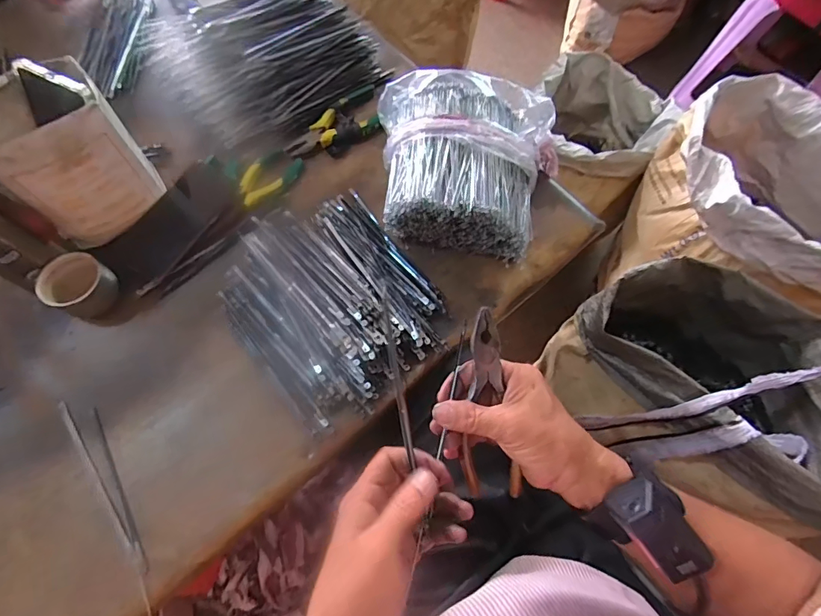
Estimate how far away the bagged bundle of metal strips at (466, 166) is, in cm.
52.5
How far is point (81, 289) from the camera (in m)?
0.46
